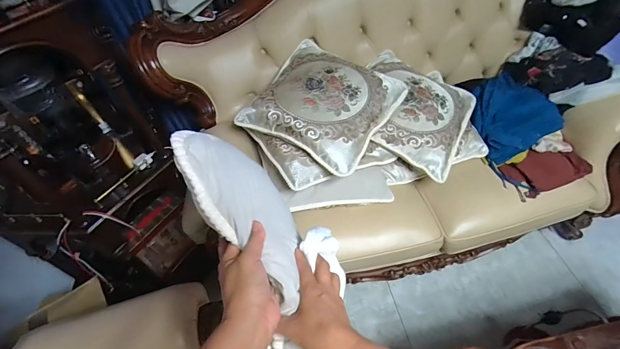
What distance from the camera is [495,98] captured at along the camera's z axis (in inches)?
48.39

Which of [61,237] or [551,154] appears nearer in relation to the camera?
[61,237]

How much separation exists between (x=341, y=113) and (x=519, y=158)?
0.70 meters

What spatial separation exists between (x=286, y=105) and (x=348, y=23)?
18.49 inches

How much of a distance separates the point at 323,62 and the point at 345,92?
176mm

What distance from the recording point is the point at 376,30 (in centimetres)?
124.5

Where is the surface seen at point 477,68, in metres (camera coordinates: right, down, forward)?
(0.732, -0.460, 1.385)

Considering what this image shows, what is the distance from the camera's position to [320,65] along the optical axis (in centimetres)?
111.1

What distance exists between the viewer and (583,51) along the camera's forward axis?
1200 mm

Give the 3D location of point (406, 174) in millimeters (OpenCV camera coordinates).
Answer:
(366, -1, 1199)

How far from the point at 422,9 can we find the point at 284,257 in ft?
3.91

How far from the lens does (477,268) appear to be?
1444mm

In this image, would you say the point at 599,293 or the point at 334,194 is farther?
the point at 599,293

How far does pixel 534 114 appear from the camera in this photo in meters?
1.17

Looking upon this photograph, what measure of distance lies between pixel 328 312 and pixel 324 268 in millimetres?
77

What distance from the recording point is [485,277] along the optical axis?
4.755ft

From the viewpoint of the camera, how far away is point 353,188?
1129 mm

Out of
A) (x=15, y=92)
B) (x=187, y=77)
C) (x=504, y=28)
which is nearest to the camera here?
(x=15, y=92)

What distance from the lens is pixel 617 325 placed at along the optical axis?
0.77 meters

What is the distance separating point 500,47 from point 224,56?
1.13 m

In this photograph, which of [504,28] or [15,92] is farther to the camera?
[504,28]

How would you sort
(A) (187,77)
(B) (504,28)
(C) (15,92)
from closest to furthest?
1. (C) (15,92)
2. (A) (187,77)
3. (B) (504,28)

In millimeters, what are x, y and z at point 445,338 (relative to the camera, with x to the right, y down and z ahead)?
(565, 684, 1324)
